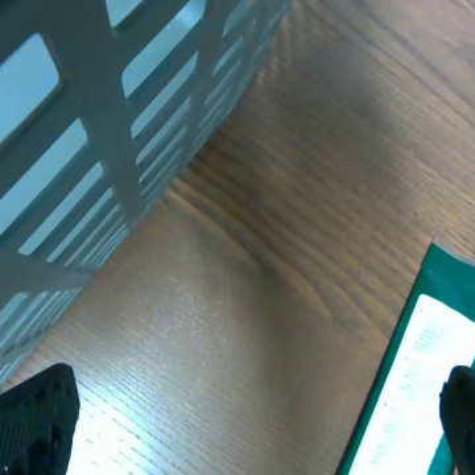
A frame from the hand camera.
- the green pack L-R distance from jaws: Right by 15.6 cm.
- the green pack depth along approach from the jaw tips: 17.6 cm.
